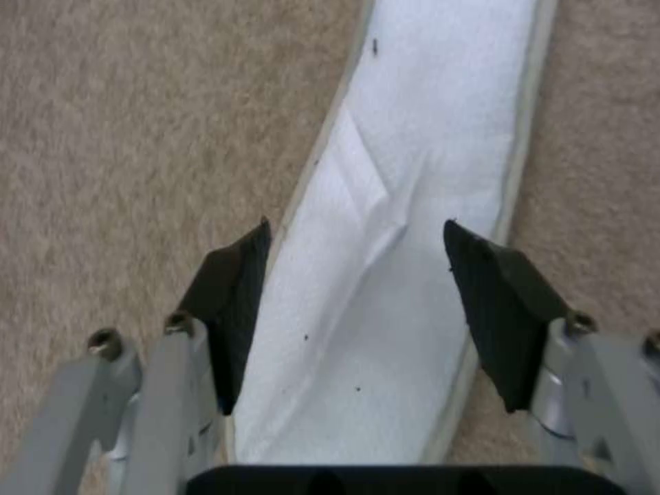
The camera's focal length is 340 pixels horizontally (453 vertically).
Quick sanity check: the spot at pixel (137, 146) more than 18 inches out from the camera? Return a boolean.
false

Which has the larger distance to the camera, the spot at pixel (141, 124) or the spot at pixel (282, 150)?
the spot at pixel (141, 124)

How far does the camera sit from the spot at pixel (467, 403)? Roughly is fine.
~6 inches

